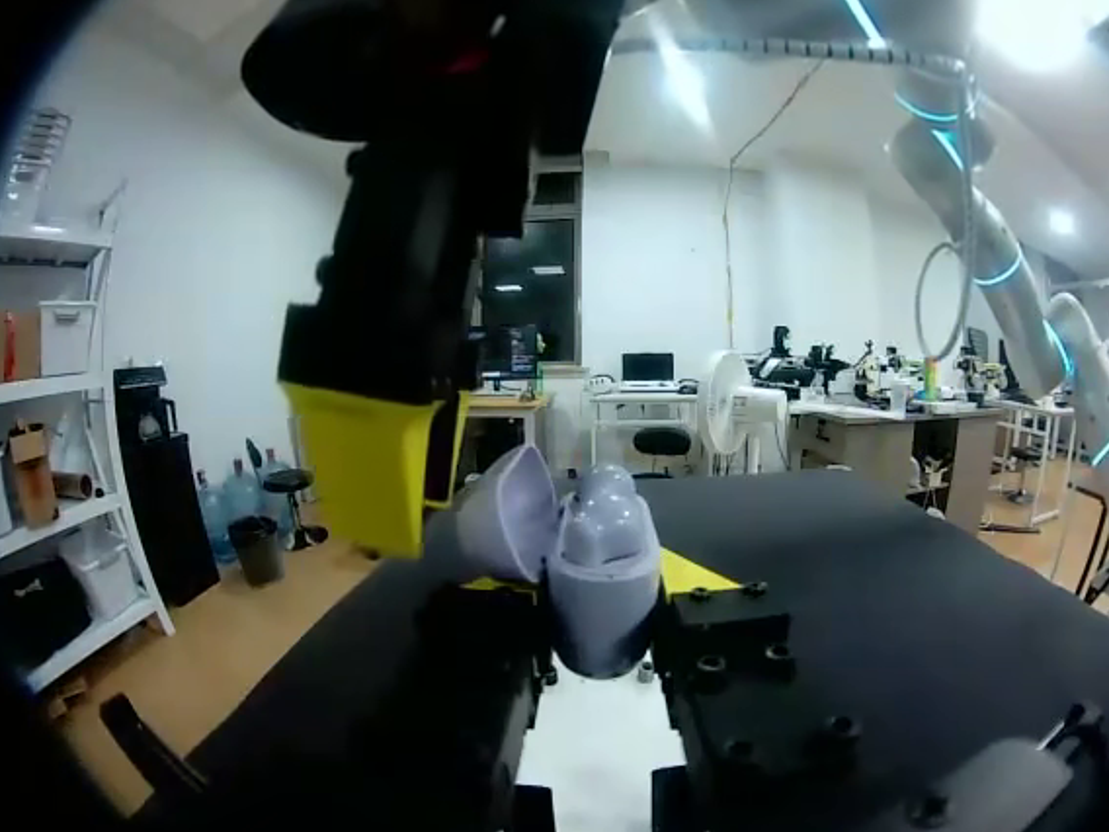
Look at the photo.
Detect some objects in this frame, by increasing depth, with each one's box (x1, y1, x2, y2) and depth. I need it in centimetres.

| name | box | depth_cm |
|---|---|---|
| white electric fan | [697, 352, 787, 473] | 119.5 |
| black stool | [262, 469, 328, 551] | 162.6 |
| black stool | [633, 426, 691, 478] | 198.2 |
| black computer monitor | [469, 324, 539, 381] | 237.1 |
| black computer monitor | [621, 354, 674, 381] | 253.0 |

